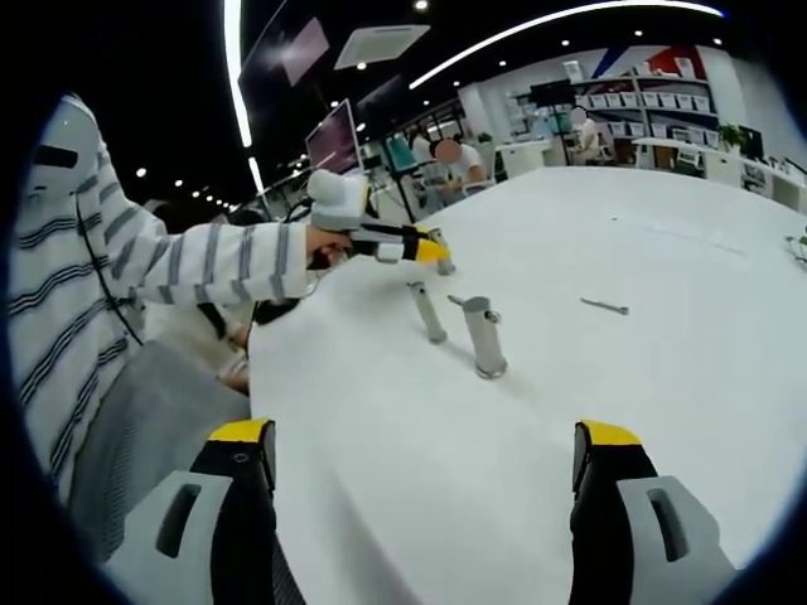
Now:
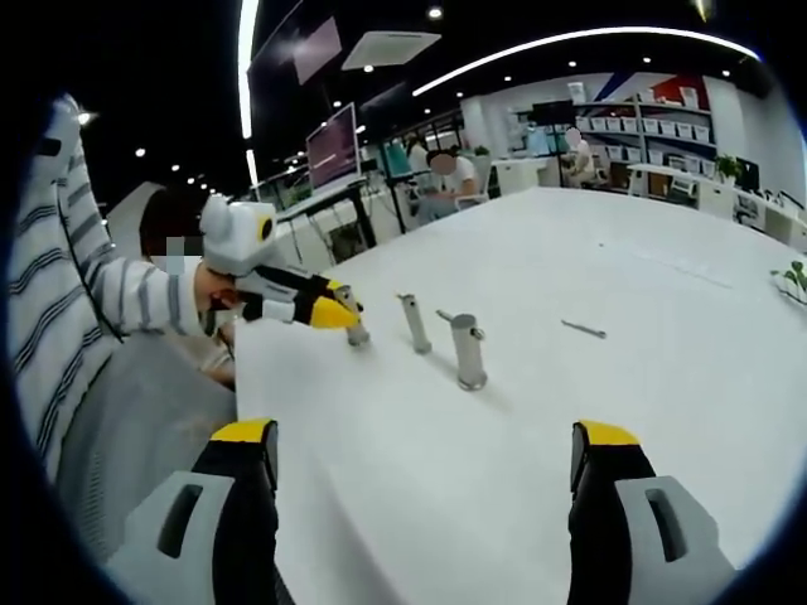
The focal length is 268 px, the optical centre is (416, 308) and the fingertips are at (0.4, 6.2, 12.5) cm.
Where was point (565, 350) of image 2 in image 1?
[585, 329]
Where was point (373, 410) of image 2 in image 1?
[389, 404]
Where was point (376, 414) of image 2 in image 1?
[392, 408]
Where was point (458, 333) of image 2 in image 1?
[471, 317]
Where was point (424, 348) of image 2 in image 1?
[439, 337]
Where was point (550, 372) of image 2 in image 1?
[571, 354]
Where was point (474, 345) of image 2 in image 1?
[490, 330]
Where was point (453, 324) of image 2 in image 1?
[465, 308]
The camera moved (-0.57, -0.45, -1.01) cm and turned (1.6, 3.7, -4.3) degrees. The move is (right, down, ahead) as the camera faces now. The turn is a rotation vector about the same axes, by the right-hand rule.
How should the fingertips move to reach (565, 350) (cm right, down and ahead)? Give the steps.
In image 1: (585, 329)
Lens distortion: too large to triangulate
Depth ~ 22.1 cm
Right of the camera ~ 14.0 cm
Down from the camera ~ 3.9 cm
From the fingertips = (right, down, depth) - fingertips = (14.0, 3.9, 22.1) - (0.4, 6.2, 12.5) = (13.6, -2.3, 9.6) cm
Would the fingertips close on that exact spot? no
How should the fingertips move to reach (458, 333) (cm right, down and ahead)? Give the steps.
In image 1: (471, 317)
Lens distortion: small
Corrected for the turn = (471, 317) rotated by (-1.6, -3.7, 4.3) degrees = (452, 328)
Shift in x = 452 - 458 = -6 px, too small to triangulate
Depth ~ 19.0 cm
Right of the camera = (x - centre x) * depth / focal length = (458 - 416) * 19.0 / 268 = 3.0 cm
Down from the camera = (y - centre y) * depth / focal length = (333 - 308) * 19.0 / 268 = 1.8 cm
From the fingertips = (right, down, depth) - fingertips = (3.0, 1.8, 19.0) - (0.4, 6.2, 12.5) = (2.6, -4.4, 6.5) cm
Would the fingertips close on that exact spot? no
